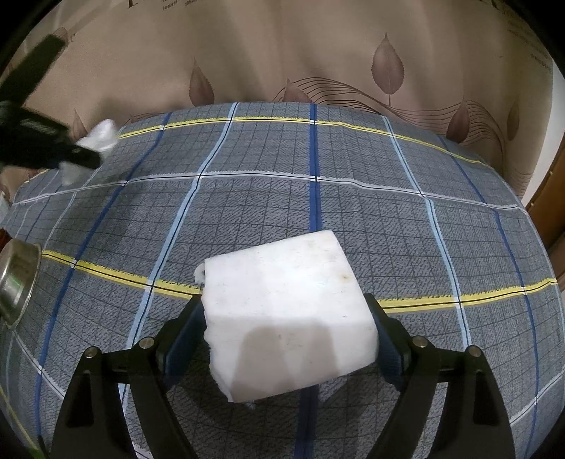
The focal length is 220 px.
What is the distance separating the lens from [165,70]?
21.0cm

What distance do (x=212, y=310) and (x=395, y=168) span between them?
20.6 centimetres

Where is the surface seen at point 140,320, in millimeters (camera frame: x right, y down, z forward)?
(-86, 49, 107)

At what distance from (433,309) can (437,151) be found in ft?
0.77

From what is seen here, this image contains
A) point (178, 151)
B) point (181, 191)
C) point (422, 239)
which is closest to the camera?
point (422, 239)

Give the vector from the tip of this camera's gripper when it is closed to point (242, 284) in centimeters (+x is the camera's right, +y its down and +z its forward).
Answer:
(-2.0, -1.5, -2.7)

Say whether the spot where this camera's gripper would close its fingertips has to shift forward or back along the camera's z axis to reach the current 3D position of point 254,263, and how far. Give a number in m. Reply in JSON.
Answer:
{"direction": "back", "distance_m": 0.020}

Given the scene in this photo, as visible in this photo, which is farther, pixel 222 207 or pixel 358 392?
pixel 222 207

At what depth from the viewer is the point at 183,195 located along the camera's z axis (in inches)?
6.74

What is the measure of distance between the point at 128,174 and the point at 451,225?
13.30 inches

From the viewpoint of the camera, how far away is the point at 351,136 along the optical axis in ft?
0.73

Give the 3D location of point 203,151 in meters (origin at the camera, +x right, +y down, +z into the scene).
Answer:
(-0.085, -0.095, 0.212)

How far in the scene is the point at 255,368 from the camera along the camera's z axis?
0.254ft

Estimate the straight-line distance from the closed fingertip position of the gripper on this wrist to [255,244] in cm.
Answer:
3.9

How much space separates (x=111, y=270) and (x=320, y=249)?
5.97 inches

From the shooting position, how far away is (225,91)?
0.800 feet

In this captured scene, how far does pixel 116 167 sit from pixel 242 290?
0.26m

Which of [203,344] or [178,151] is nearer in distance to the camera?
[203,344]

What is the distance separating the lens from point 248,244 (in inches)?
5.46

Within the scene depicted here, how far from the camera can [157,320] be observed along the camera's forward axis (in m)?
0.11

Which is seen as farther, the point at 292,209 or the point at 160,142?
the point at 160,142

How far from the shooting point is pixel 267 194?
0.545 ft

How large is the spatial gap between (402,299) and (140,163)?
0.29 metres

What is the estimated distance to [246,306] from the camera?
3.72 inches

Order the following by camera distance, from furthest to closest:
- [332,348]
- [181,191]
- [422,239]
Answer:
[181,191] → [422,239] → [332,348]

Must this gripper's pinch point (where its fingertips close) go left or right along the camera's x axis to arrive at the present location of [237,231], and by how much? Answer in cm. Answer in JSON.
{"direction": "left", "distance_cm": 3.1}

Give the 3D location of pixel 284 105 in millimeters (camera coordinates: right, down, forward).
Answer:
(4, -178, 250)
